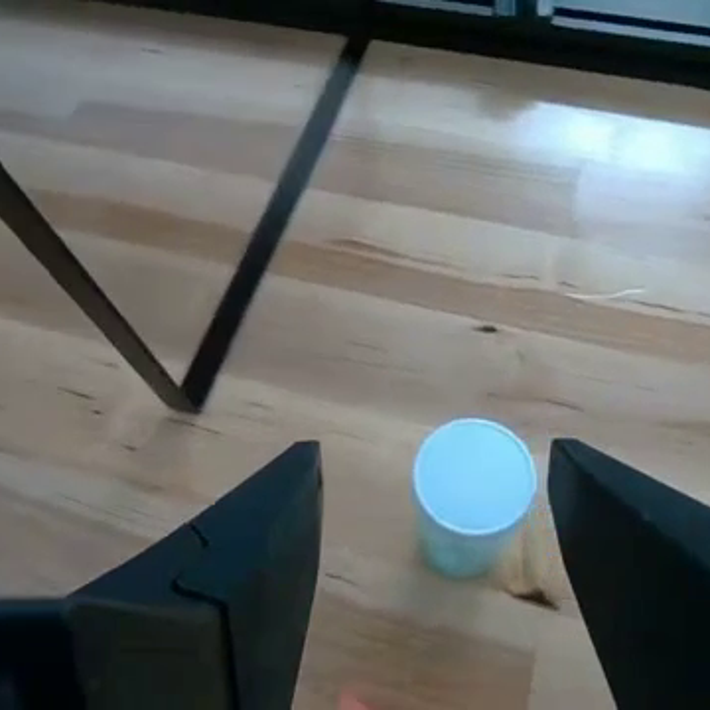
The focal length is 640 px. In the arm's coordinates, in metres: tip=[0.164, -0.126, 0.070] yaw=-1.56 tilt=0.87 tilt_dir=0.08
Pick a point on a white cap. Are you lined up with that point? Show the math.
White cap: at (476, 499)
Where the gripper would land if it went straight down: (447, 509)
Error right in the picture ≈ 0.006 m
Error up in the picture ≈ 0.002 m
Picture right, in the arm's axes = (cos(yaw), sin(yaw)) = (cos(-1.56), sin(-1.56)) = (0.011, -1.000)
Picture up, in the arm's axes = (-sin(yaw), cos(yaw)) = (1.000, 0.011)
Move = error right × picture right + error up × picture up = 0.006 × (0.011, -1.000) + 0.002 × (1.000, 0.011) = (0.002, -0.006) m
New position = tip + move = (0.164, -0.126) + (0.002, -0.006) = (0.166, -0.132) m
Distance to move = √(0.002² + (-0.006)²) = 0.006 m
Lined up (within 0.02 m)? 0.006 < 0.02, so yes
